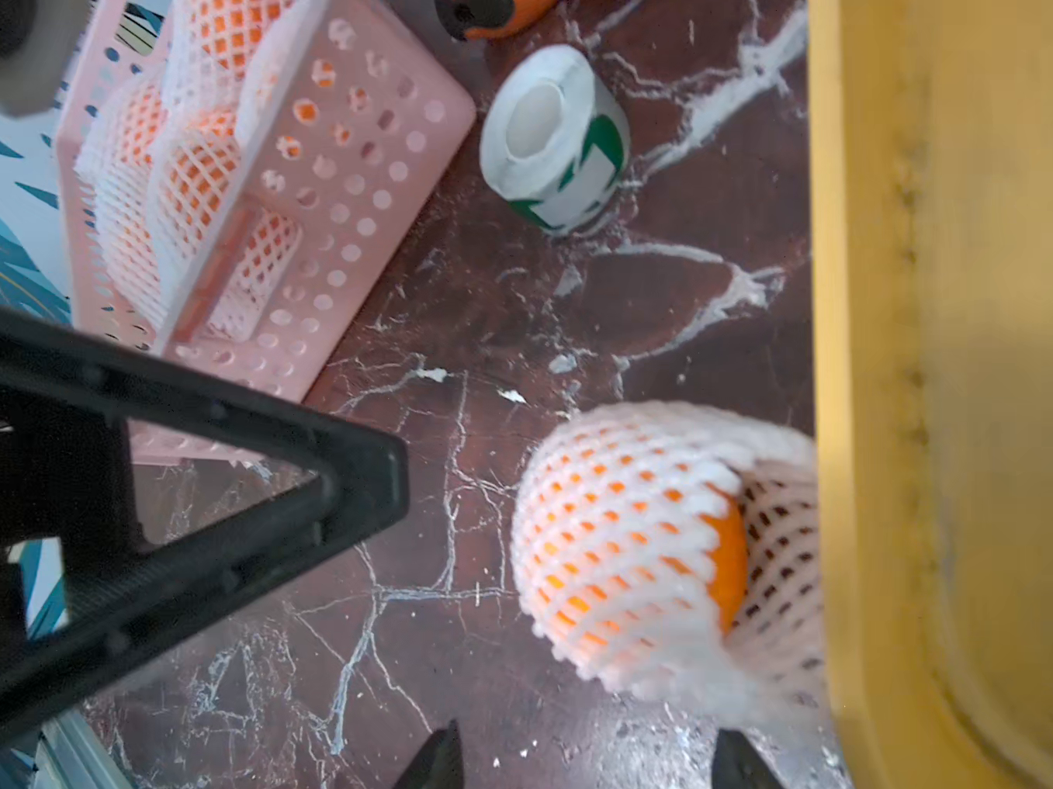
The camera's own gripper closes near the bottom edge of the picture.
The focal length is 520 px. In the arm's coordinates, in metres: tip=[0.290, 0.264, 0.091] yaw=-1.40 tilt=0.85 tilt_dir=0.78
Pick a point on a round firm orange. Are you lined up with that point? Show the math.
Round firm orange: pixel (727, 555)
Where the gripper would land if it went straight down: (724, 684)
Error right in the picture ≈ 0.017 m
Error up in the picture ≈ 0.035 m
Picture right, in the arm's axes = (cos(yaw), sin(yaw)) = (cos(-1.40), sin(-1.40)) = (0.170, -0.985)
Picture up, in the arm's axes = (-sin(yaw), cos(yaw)) = (0.985, 0.170)
Move = error right * picture right + error up * picture up = 0.017 * (0.170, -0.985) + 0.035 * (0.985, 0.170) = (0.037, -0.011) m
Target = tip + move = (0.290, 0.264) + (0.037, -0.011) = (0.327, 0.253) m
Length of the move = sqrt(0.037^2 + (-0.011)^2) = 0.039 m
Lined up (within 0.02 m)? 0.039 >= 0.02, so no
